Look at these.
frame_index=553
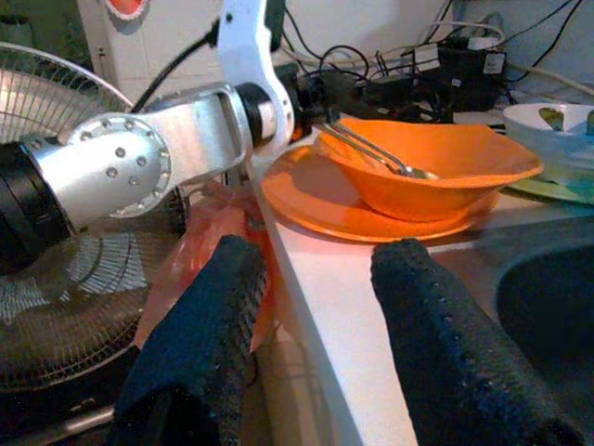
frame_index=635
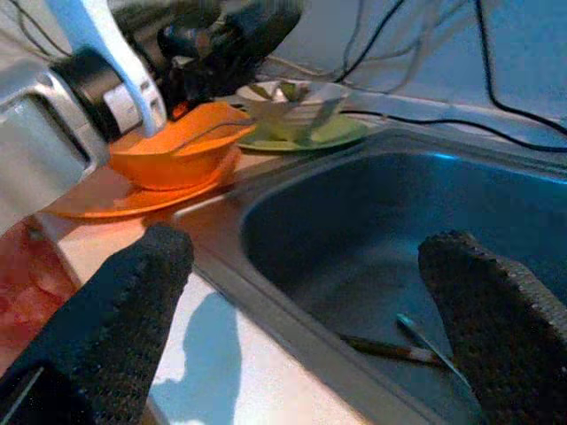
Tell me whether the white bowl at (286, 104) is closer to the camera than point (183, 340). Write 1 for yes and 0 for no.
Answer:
0
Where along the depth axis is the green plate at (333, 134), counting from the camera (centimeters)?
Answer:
49.9cm.
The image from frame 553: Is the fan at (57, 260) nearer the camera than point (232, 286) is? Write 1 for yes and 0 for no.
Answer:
0
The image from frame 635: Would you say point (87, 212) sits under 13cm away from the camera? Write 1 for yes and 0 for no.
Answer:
0
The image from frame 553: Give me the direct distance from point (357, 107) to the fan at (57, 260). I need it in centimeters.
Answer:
55.8cm.
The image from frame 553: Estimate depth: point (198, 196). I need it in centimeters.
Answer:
60.1cm.
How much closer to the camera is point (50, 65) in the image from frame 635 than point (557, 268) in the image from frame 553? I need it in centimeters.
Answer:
13.3cm.
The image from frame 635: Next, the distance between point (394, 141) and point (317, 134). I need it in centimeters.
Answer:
11.4cm.
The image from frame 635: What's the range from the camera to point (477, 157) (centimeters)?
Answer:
45.3cm.
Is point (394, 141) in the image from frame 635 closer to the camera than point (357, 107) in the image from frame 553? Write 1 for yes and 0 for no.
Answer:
1
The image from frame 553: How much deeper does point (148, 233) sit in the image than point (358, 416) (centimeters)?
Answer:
40.7cm.
